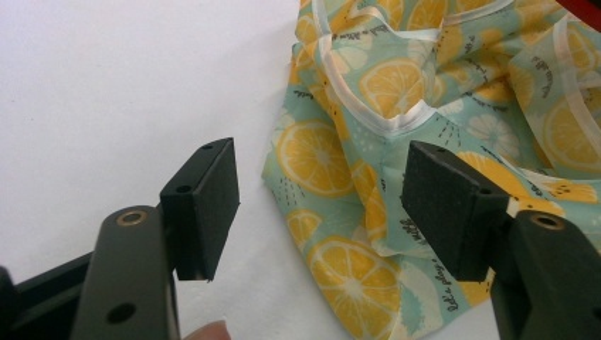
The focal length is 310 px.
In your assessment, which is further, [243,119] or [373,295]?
[243,119]

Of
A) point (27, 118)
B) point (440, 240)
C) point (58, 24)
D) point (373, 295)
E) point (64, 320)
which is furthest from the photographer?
point (58, 24)

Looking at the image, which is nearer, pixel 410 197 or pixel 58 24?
pixel 410 197

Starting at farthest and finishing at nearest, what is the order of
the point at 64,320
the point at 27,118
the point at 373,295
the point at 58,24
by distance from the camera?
the point at 58,24
the point at 27,118
the point at 373,295
the point at 64,320

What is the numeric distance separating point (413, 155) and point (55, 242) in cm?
16.6

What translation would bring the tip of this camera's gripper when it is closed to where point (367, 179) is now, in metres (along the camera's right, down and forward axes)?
(0.026, 0.009, 0.035)

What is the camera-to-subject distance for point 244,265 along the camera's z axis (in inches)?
6.10

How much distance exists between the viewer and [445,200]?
8.7 cm

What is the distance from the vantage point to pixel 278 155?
0.565 ft

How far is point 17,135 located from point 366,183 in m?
0.20

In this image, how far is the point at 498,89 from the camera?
0.827 feet

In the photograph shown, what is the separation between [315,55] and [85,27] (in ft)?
0.61

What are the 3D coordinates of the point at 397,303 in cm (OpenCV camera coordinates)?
(4.1, 5.7, 12.9)

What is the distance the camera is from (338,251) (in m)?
0.14

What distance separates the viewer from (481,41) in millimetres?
229

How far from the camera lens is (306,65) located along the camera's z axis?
0.613ft

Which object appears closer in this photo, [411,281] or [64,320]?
[64,320]

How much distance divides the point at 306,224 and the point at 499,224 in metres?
0.09

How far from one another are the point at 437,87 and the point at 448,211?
0.569 ft

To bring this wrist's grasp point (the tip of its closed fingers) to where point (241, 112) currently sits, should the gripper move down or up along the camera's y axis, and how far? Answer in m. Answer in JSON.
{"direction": "up", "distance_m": 0.034}

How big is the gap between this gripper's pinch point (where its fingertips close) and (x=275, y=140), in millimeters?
75

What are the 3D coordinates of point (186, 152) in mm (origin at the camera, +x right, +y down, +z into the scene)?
(-68, -11, 184)

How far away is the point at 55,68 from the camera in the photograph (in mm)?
202

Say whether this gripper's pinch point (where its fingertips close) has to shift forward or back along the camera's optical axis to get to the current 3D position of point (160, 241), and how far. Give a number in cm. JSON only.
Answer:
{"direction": "back", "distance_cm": 4.3}

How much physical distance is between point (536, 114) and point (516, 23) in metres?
0.07

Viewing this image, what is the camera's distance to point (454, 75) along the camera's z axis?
237 millimetres

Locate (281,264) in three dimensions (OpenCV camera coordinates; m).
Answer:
(-0.010, 0.048, 0.158)
